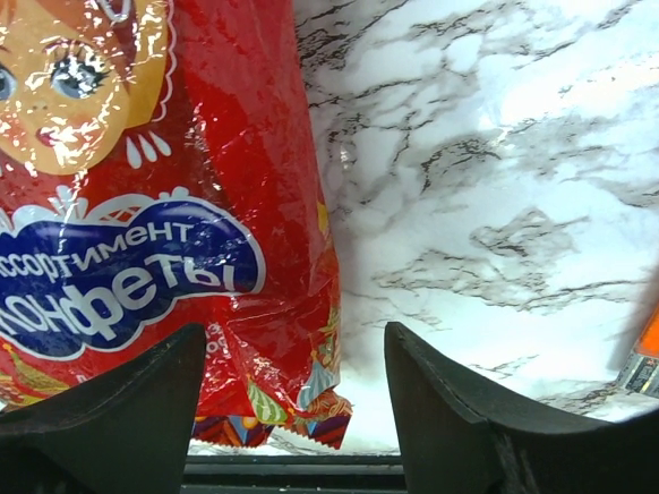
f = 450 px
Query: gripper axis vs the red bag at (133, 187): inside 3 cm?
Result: Nope
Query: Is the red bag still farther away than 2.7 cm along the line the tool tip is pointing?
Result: Nope
